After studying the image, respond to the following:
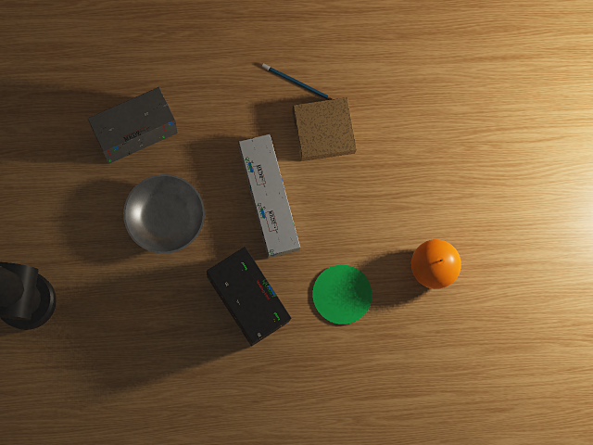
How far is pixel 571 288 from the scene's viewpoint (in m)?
1.713

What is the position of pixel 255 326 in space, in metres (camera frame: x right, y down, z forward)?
(-0.062, 0.156, 1.588)

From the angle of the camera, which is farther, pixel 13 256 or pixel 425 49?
pixel 425 49

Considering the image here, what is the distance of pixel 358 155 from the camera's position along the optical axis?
172.9cm

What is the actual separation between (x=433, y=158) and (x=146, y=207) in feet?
1.546

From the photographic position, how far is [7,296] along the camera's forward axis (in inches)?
56.85

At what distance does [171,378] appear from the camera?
1.644 meters

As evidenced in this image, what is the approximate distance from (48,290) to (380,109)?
1.984 ft

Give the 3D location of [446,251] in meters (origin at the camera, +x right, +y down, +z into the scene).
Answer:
(0.231, 0.045, 1.639)

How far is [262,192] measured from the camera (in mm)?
1672

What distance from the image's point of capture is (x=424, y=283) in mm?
1651

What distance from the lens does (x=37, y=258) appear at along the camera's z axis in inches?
65.47

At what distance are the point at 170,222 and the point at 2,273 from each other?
1.118 feet

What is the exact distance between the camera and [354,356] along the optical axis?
5.476 ft

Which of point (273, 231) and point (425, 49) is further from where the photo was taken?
point (425, 49)

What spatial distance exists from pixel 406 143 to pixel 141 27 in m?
0.475

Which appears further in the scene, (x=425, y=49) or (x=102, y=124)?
(x=425, y=49)
